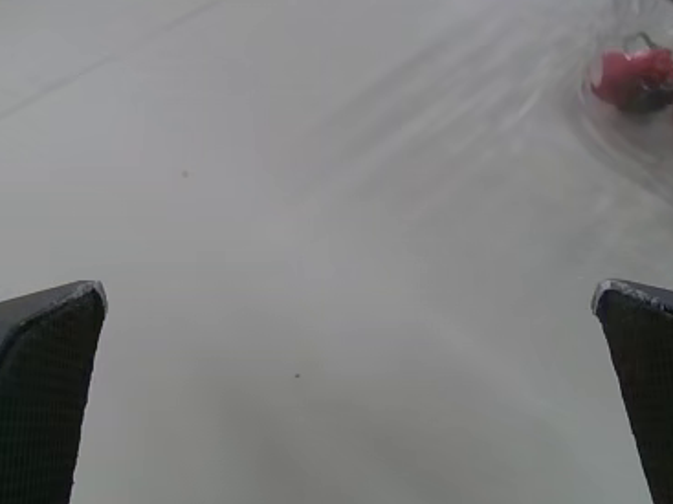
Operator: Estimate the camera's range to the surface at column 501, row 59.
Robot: The depth is 33.5 cm.
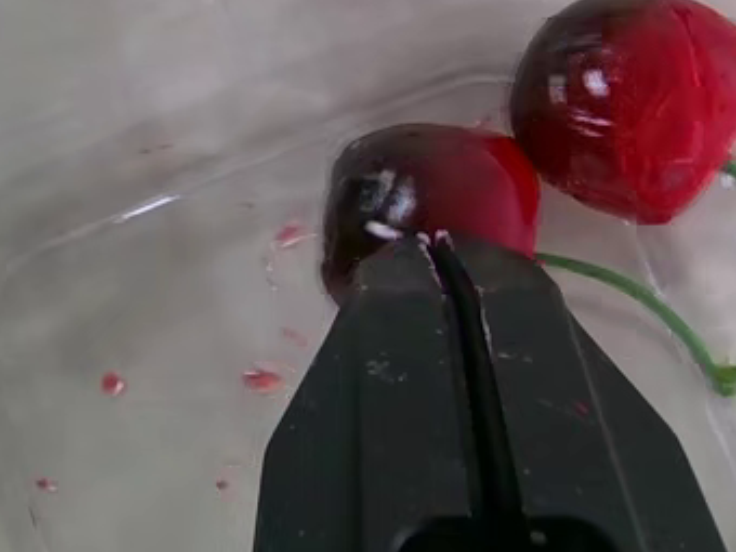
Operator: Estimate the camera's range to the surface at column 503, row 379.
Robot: The depth is 6.8 cm.
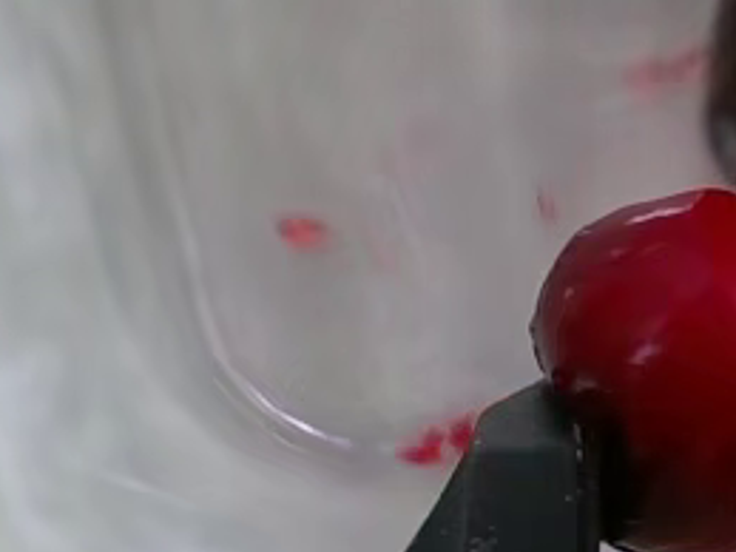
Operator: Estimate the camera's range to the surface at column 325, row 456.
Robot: The depth is 11.9 cm.
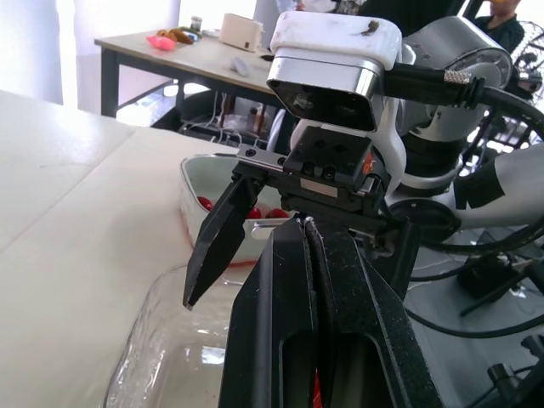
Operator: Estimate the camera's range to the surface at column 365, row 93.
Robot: The depth is 11.2 cm.
